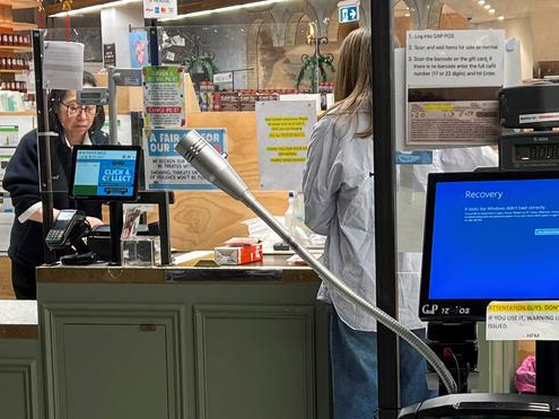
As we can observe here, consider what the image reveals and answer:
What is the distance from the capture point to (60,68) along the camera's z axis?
15.5 feet

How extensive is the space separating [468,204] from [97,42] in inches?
119

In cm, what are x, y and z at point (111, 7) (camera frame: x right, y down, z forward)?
(-237, -285, 1571)

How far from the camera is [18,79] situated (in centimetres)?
1444

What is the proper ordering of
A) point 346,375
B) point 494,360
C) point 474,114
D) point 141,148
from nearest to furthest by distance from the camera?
point 474,114 → point 494,360 → point 346,375 → point 141,148

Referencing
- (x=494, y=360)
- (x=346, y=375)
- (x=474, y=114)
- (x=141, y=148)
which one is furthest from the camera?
(x=141, y=148)

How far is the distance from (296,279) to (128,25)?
168 cm

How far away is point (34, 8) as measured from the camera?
1364 cm

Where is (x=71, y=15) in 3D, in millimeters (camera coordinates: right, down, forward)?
(-3466, -3240, 18582)

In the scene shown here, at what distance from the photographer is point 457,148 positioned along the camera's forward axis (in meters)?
2.31

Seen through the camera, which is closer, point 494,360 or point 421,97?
point 421,97

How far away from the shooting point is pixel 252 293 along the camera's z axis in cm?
429

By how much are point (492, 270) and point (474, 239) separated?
2.5 inches

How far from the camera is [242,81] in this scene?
4982 mm

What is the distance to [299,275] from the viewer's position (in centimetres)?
422

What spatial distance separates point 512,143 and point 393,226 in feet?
1.09

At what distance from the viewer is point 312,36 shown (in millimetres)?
5209

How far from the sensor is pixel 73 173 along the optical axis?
453cm

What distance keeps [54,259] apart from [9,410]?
642 millimetres

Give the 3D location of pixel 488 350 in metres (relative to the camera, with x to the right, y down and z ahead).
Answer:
(0.56, 0.38, 3.04)

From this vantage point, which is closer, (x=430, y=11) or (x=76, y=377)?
(x=430, y=11)

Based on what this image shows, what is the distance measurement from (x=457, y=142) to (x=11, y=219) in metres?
6.52

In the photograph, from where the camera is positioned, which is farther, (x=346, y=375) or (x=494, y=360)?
(x=346, y=375)
